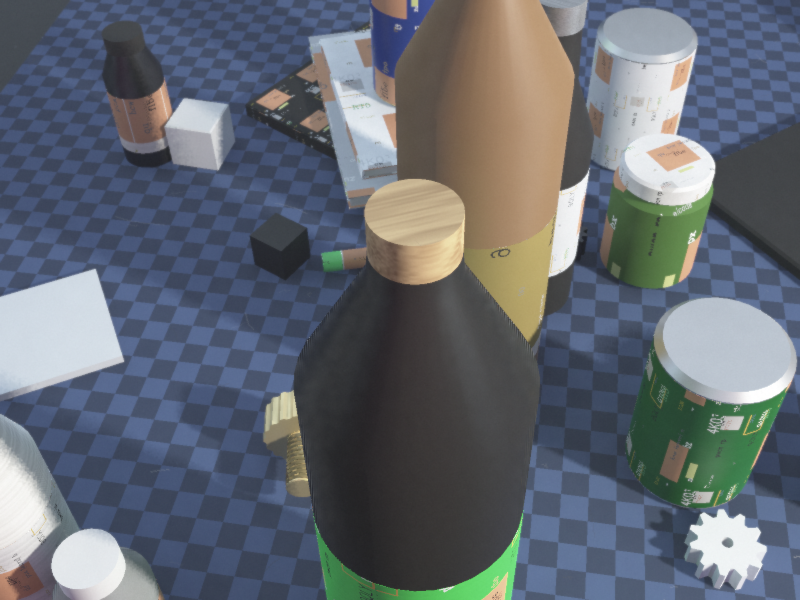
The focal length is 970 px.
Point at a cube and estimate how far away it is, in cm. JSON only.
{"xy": [200, 134], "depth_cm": 76.7}
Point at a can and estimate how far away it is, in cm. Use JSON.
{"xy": [707, 400], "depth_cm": 49.5}
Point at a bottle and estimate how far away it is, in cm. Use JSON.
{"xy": [417, 415], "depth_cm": 30.8}
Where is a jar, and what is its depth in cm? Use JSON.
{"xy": [657, 210], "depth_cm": 63.5}
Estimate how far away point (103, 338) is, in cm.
66.1
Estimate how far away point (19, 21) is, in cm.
217.0
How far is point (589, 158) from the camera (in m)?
0.593
